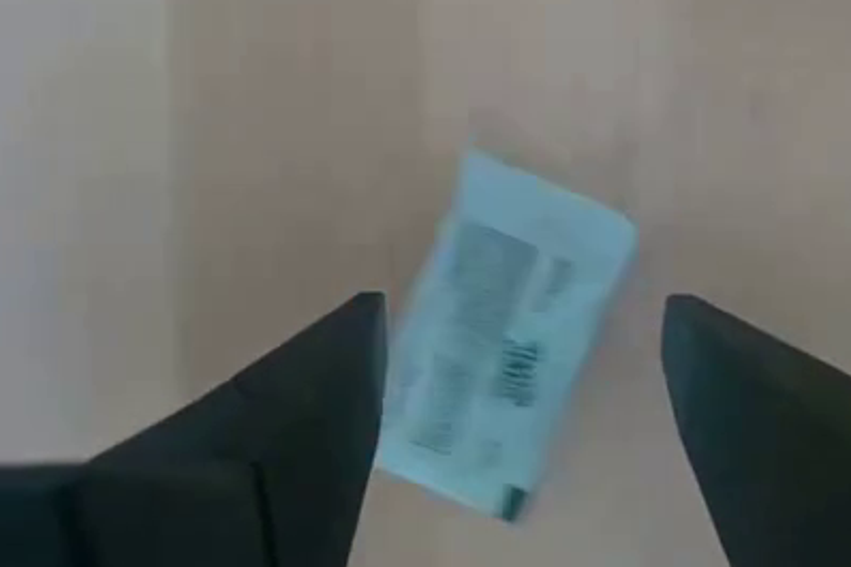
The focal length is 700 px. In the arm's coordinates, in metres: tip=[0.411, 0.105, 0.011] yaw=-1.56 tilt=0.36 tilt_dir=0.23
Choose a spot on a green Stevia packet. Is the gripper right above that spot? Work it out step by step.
Green Stevia packet: at (501, 354)
Spot straight below the gripper: (531, 321)
Gap right in the picture ≈ -0.005 m
Gap up in the picture ≈ -0.006 m
Picture right, in the arm's axes = (cos(yaw), sin(yaw)) = (cos(-1.56), sin(-1.56)) = (0.011, -1.000)
Picture up, in the arm's axes = (-sin(yaw), cos(yaw)) = (1.000, 0.011)
Move = gap right × picture right + gap up × picture up = -0.005 × (0.011, -1.000) + (-0.006) × (1.000, 0.011) = (-0.006, 0.005) m
Goal = tip + move = (0.411, 0.105) + (-0.006, 0.005) = (0.405, 0.110) m
Distance to move = √((-0.006)² + 0.005²) = 0.008 m
Lined up (within 0.02 m)? 0.008 < 0.02, so yes
